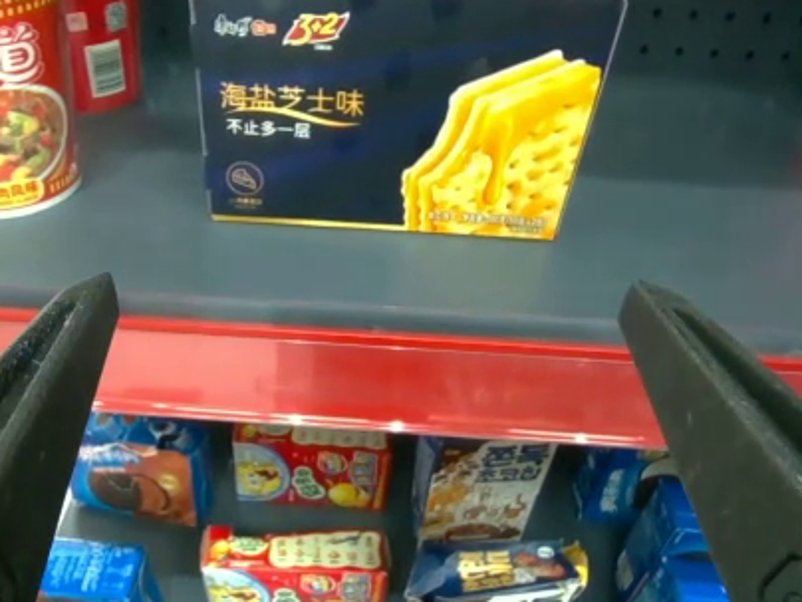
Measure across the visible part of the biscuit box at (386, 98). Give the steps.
True span: about 15.1 cm
Edge pixels: (198, 90), (595, 108)
Span in pixels = sqrt((595 - 198)^2 + (108 - 90)^2) = 397 px
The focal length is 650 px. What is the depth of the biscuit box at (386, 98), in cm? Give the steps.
Depth = focal length * true span / span in pixels = 650 * 15.1 / 397 = 24.7 cm
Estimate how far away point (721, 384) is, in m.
0.10
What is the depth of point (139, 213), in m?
0.29
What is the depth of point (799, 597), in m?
0.08
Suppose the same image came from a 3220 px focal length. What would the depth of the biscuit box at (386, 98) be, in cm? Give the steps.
Depth = focal length * true span / span in pixels = 3220 * 15.1 / 397 = 122.5 cm
